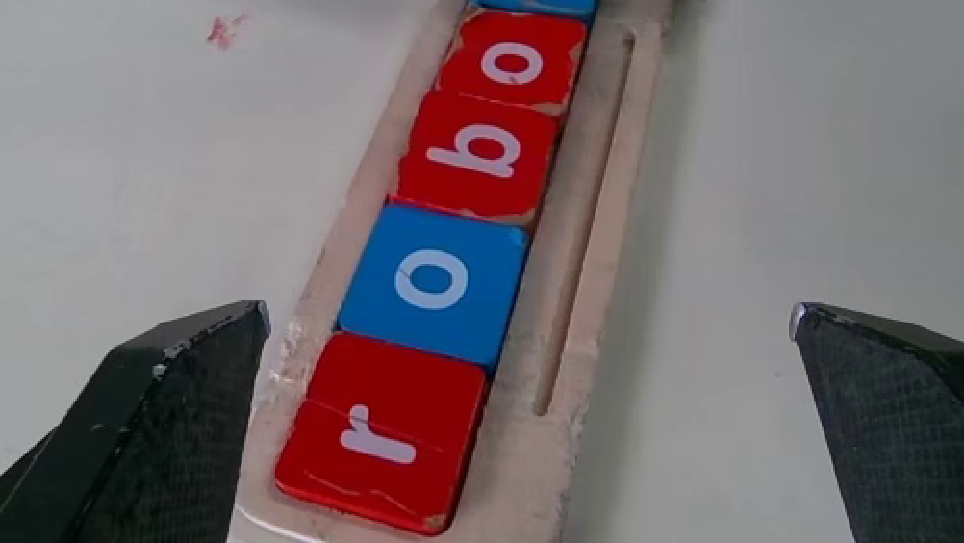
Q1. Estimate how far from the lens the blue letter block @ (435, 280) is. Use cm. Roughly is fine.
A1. 15

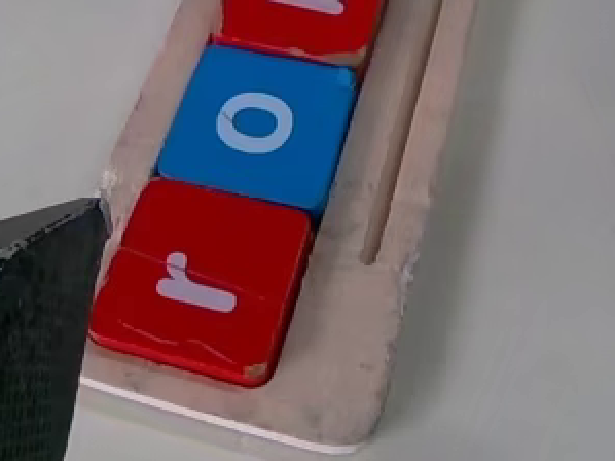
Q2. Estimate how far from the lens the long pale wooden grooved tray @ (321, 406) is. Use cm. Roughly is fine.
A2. 13

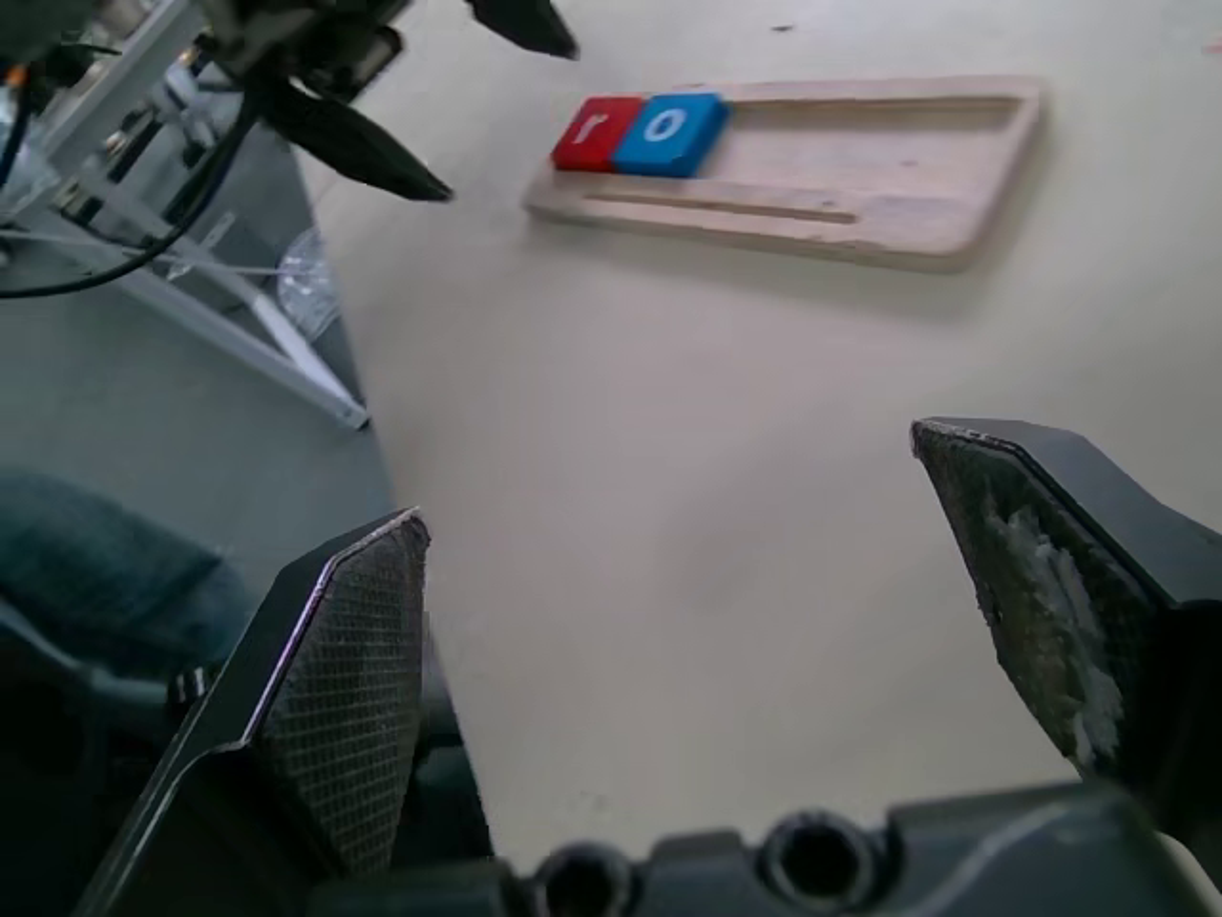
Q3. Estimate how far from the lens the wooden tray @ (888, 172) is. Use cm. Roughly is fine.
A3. 22

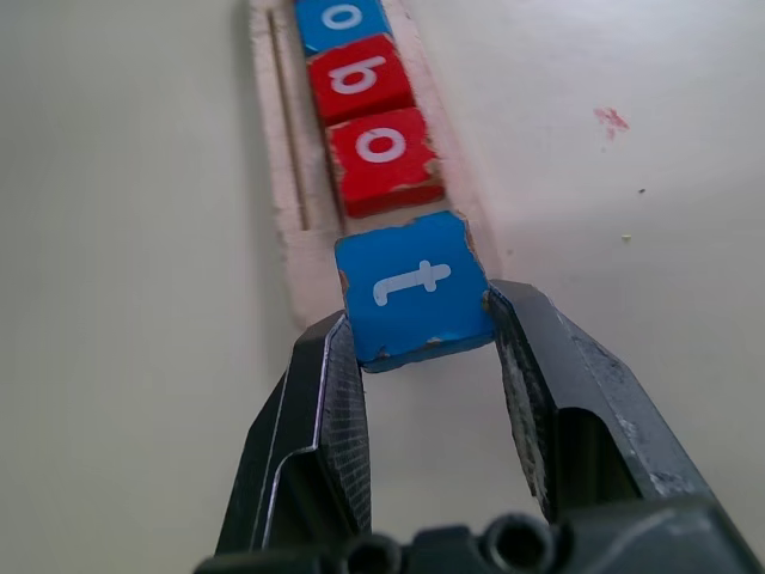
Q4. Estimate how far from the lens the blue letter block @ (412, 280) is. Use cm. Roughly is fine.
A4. 10

